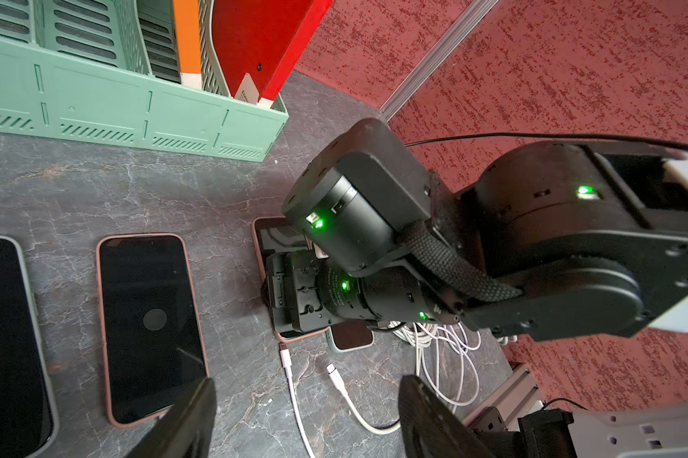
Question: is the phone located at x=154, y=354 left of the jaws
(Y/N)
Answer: Y

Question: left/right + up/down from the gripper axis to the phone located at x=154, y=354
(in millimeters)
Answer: You'd move 128mm left and 97mm down.

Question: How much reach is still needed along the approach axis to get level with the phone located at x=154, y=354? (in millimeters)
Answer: It's 98mm.

